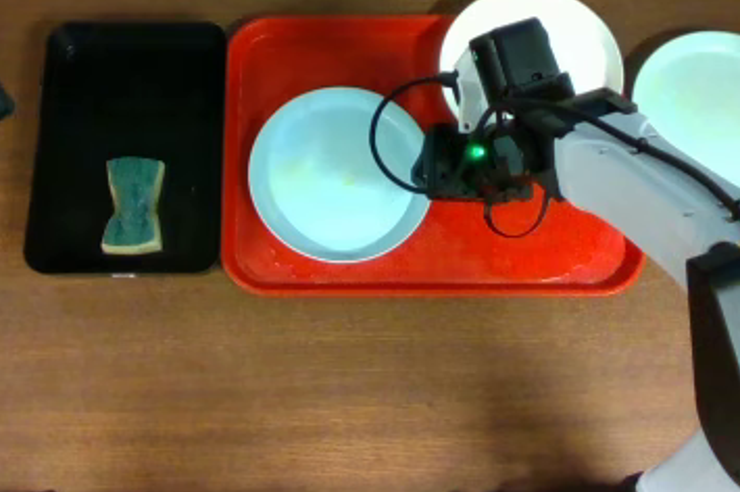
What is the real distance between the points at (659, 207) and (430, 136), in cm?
30.3
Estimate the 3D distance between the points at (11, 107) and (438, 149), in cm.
35.5
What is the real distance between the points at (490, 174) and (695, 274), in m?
0.320
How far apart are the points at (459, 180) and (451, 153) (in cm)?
2.5
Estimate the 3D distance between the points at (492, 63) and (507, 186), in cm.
11.0
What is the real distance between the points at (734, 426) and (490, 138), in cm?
35.1
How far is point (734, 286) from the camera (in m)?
0.462
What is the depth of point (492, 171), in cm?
78.6
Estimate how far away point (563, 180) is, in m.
0.654
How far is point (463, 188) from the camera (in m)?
0.828
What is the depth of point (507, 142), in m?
0.693
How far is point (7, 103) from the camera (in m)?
0.709
